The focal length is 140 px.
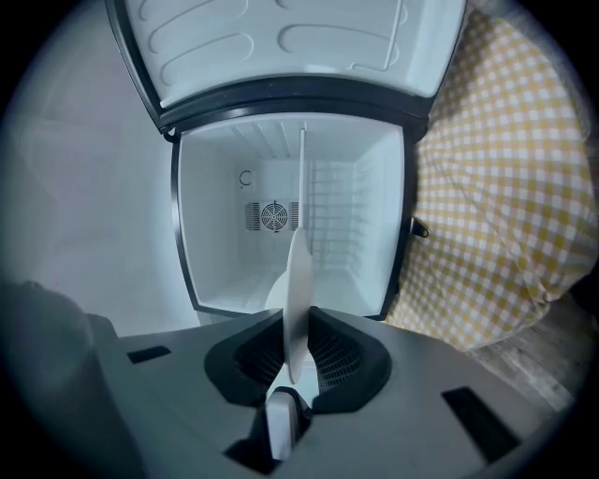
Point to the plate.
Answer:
(298, 280)

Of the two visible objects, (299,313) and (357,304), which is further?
(357,304)

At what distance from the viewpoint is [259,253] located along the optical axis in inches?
17.61

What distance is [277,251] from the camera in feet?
1.457

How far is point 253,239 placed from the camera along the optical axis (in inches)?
17.26

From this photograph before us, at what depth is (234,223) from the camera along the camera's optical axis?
41.9 centimetres

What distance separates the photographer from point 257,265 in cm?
45.2

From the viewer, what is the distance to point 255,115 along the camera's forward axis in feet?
0.584

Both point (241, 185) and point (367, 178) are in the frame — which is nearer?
point (367, 178)

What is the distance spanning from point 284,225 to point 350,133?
292mm

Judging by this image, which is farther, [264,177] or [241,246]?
[241,246]

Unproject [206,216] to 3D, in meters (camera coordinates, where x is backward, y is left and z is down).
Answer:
(-0.292, 0.215, -0.053)

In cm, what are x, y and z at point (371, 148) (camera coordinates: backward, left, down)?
(-26.8, -16.2, -20.6)

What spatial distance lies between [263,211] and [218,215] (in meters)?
0.130

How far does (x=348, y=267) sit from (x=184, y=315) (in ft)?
6.368

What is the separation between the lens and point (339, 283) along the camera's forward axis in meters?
0.374

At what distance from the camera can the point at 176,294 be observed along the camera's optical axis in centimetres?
124.6

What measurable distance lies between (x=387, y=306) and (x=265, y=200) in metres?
0.418
